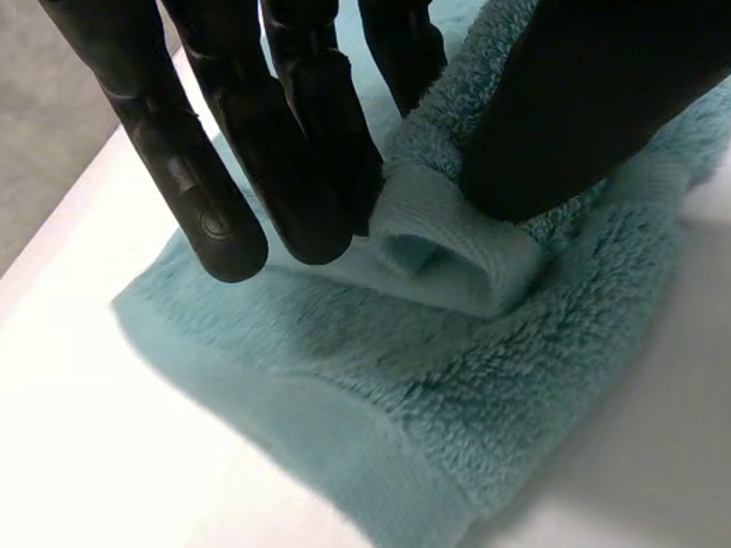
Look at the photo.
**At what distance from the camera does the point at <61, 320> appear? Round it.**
approx. 35 centimetres

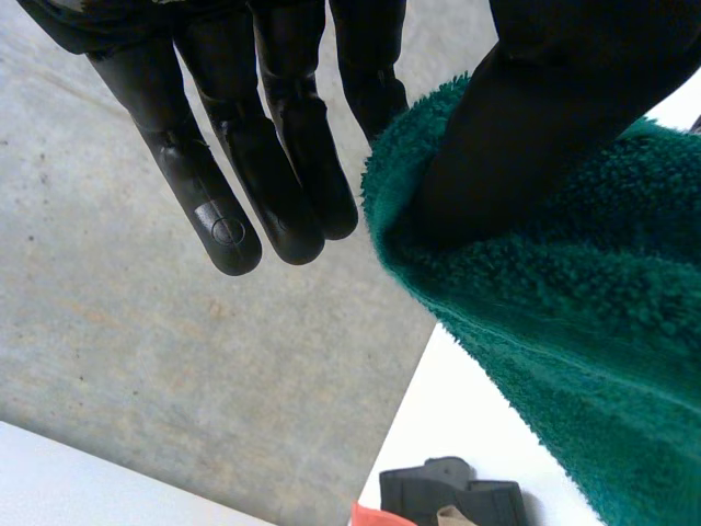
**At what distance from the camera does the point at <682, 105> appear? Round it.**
approx. 50 centimetres

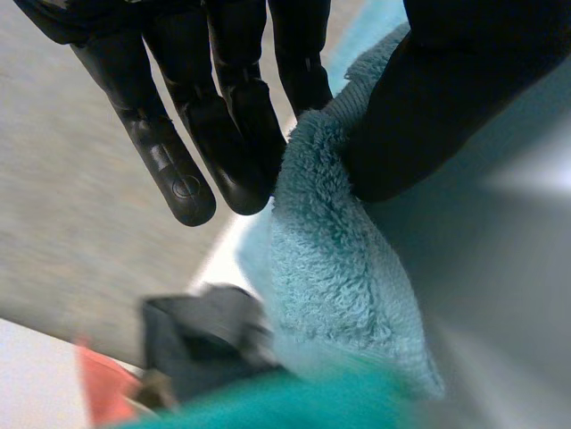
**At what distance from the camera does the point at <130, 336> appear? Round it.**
approx. 60 centimetres

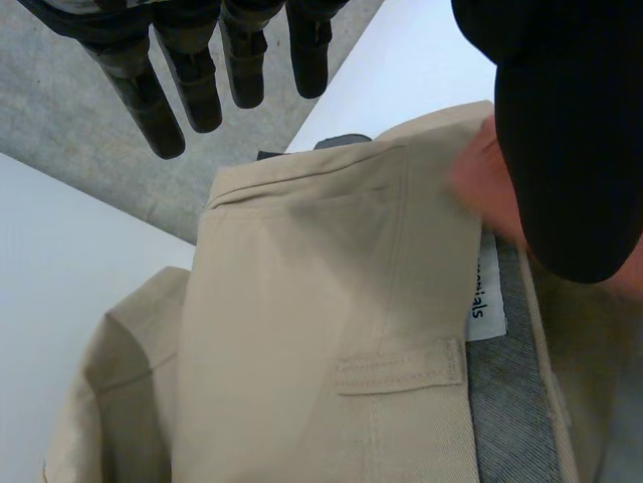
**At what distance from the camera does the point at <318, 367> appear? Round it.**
approx. 16 centimetres

